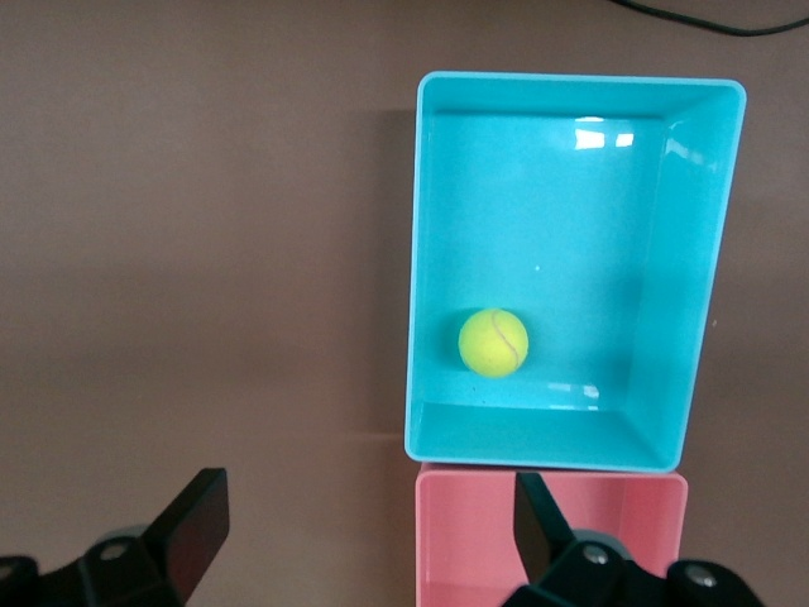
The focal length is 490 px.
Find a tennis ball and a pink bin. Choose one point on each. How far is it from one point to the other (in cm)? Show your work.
Tennis ball: at (492, 343), depth ≈ 44.4 cm
Pink bin: at (468, 531), depth ≈ 56.1 cm
Difference across the image ≈ 22.6 cm
Depth difference = 56.1 - 44.4 = 11.7 cm
Total distance = √(difference across the image² + depth difference²) = √(22.6² + 11.7²) = 25.4 cm
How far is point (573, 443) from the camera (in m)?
0.461
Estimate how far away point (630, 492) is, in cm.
52.9
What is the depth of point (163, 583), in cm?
9.2
